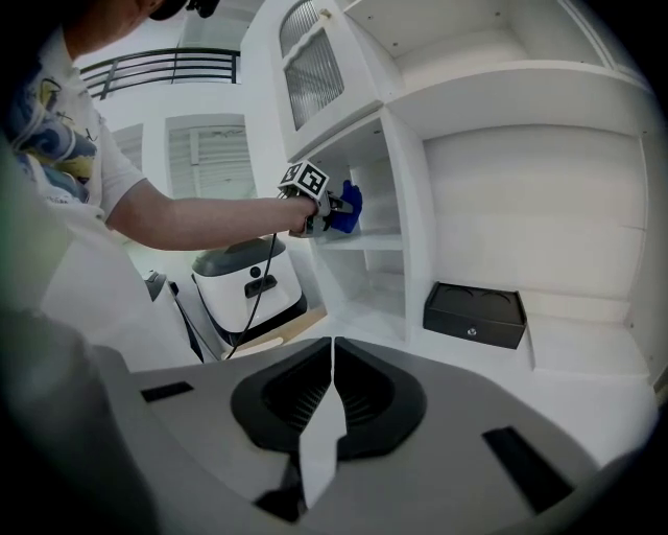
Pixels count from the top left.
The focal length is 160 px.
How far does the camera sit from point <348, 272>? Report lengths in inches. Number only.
22

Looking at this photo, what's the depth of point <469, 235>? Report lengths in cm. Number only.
35

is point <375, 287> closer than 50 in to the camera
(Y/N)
Y

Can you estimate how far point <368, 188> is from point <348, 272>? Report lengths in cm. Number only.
30

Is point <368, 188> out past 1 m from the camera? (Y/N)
N

